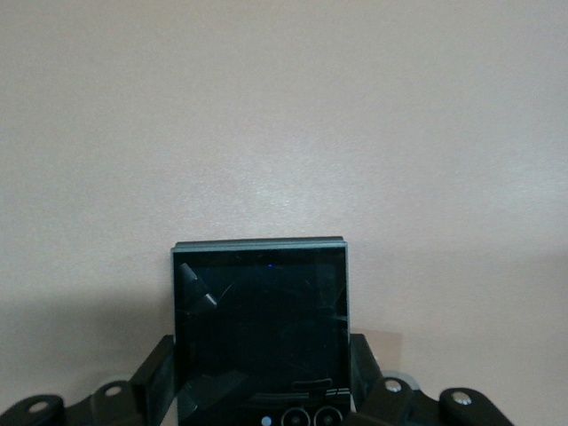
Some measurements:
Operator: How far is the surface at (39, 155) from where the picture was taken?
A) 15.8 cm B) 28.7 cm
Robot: A
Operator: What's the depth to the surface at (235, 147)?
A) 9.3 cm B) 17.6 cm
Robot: B
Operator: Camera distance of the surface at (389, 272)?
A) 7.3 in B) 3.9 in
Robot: A
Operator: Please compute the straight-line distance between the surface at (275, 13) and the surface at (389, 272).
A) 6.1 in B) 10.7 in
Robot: A
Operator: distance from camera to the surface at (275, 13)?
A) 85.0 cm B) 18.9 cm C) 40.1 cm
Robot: B
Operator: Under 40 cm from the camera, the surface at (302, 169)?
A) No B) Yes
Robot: B
